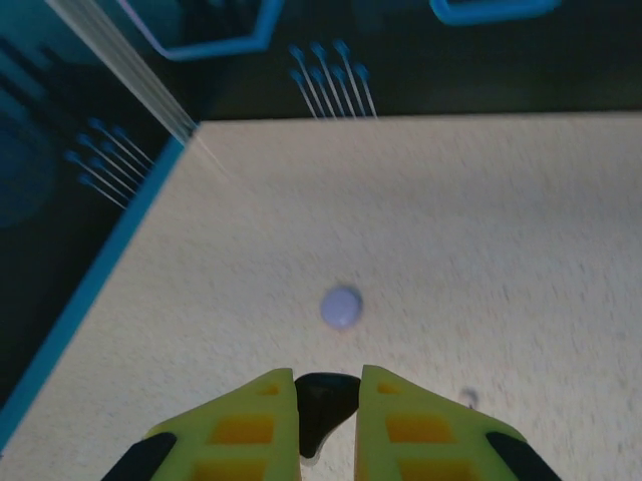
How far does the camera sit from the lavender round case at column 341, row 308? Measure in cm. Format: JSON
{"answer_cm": 45.9}
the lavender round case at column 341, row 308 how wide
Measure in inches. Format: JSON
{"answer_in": 1.9}
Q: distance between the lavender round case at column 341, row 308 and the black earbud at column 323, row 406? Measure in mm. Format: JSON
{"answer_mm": 377}
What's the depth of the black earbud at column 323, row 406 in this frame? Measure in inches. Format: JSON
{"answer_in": 3.3}
